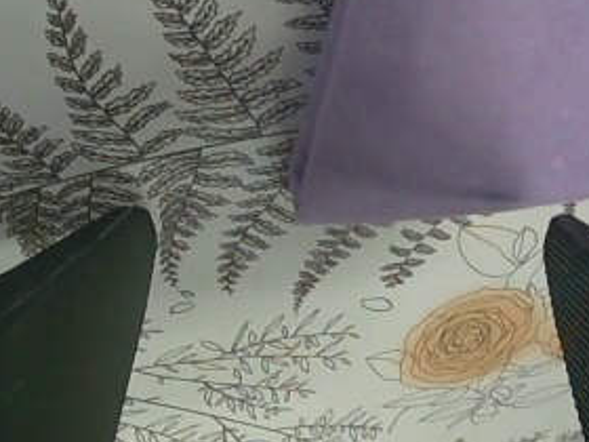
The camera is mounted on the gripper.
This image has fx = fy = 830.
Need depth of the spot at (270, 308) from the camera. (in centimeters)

18.6 cm.

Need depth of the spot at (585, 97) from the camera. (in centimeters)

15.2 cm.

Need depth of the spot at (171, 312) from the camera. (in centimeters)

17.9 cm.

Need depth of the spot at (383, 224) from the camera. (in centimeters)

17.6 cm.

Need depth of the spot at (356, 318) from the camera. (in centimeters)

19.7 cm.

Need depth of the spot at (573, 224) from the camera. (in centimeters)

13.6 cm.

